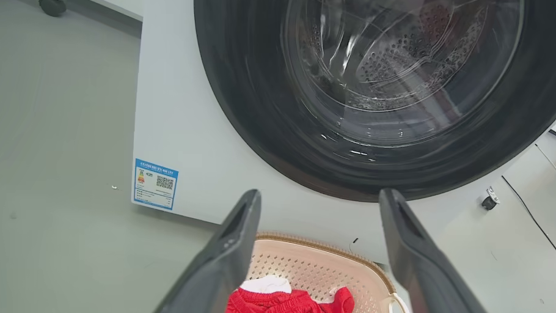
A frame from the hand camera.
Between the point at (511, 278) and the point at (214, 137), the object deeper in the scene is the point at (511, 278).
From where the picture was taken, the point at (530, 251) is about 42 inches away.
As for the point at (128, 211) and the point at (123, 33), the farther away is the point at (123, 33).
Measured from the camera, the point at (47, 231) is 21 inches away.
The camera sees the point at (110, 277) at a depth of 20 inches.
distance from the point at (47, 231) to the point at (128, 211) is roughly 5 inches
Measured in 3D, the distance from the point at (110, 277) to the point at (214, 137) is 11 inches.
